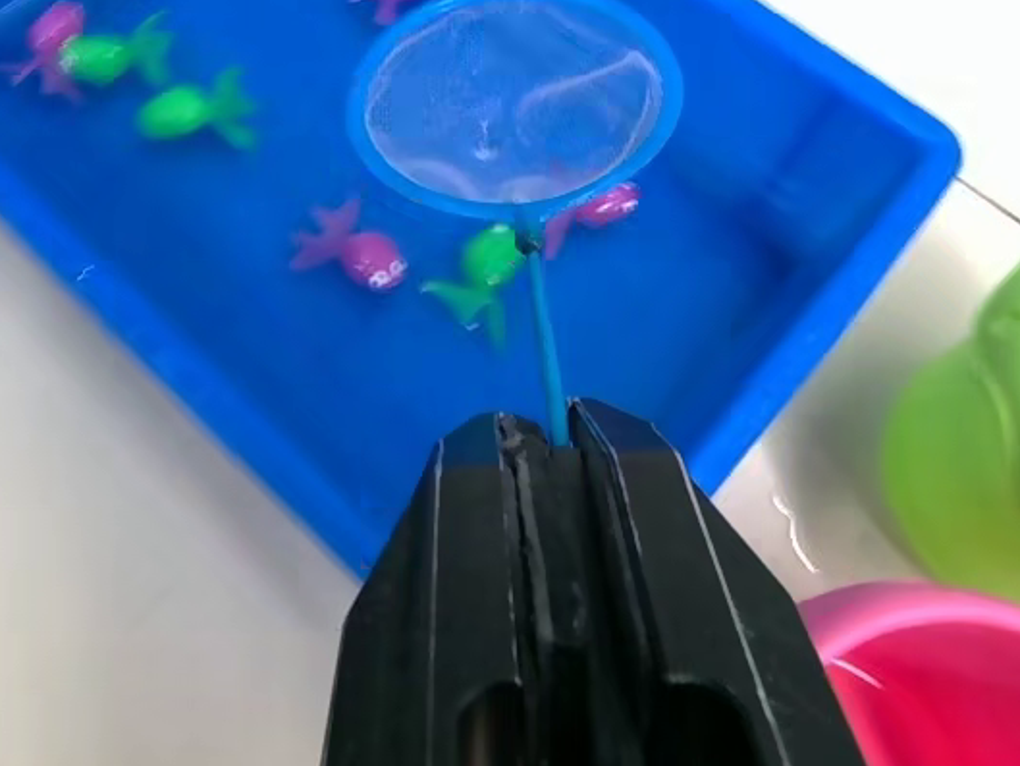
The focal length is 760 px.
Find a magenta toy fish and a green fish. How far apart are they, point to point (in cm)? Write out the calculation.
Magenta toy fish: at (371, 257), depth ≈ 23.7 cm
Green fish: at (182, 110), depth ≈ 25.2 cm
Offset across the image ≈ 8.4 cm
Depth offset = 25.2 - 23.7 = 1.5 cm
Total distance = √(offset across the image² + depth offset²) = √(8.4² + 1.5²) = 8.5 cm
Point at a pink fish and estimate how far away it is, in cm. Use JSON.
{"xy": [606, 213], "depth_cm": 24.7}
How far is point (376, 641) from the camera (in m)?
0.06
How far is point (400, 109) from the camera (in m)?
0.18
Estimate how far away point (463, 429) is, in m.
0.08
